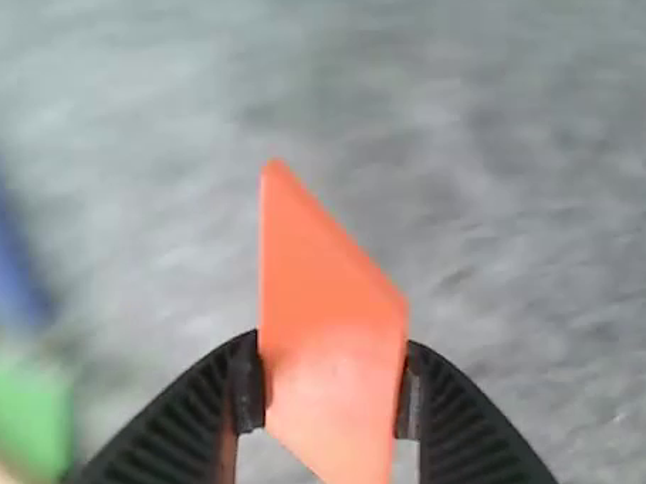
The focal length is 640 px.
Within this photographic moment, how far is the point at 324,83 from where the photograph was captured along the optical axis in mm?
143

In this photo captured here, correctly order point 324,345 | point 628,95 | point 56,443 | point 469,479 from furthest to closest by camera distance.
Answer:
point 56,443 → point 628,95 → point 324,345 → point 469,479

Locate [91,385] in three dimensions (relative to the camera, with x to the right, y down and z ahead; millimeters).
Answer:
(-63, 39, 178)

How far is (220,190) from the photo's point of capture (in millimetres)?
154

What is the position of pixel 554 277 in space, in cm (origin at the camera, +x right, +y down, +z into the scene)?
(5.5, 0.8, 15.3)

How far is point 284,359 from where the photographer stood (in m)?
0.117

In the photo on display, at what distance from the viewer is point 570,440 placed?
0.169 metres

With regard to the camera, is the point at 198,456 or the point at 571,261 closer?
the point at 198,456

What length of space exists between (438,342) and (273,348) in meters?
0.060

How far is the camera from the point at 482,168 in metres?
0.145

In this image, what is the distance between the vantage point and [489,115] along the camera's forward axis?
0.141 meters

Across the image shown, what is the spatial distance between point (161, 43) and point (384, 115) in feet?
0.168

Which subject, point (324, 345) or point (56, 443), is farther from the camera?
point (56, 443)

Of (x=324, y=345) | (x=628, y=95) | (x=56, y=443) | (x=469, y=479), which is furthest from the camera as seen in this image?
(x=56, y=443)

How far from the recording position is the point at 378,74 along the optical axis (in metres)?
0.141

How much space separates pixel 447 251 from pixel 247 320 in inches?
2.11

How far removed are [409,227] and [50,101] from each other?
88 millimetres

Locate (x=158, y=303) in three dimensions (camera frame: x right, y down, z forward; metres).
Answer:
(-0.042, 0.016, 0.167)

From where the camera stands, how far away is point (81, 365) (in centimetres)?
17.6

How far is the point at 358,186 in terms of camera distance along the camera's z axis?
0.493 feet

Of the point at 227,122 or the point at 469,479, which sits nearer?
the point at 469,479

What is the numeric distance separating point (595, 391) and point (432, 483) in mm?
91
